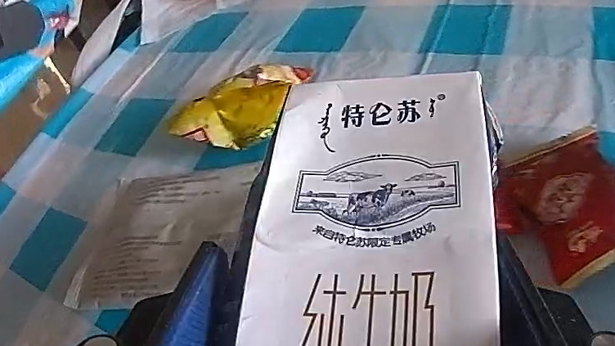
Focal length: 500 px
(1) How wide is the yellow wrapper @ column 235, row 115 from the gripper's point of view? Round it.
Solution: 0.04 metres
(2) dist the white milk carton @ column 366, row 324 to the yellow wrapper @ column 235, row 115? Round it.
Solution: 0.19 metres
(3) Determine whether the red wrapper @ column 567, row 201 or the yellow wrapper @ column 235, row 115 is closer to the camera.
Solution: The red wrapper
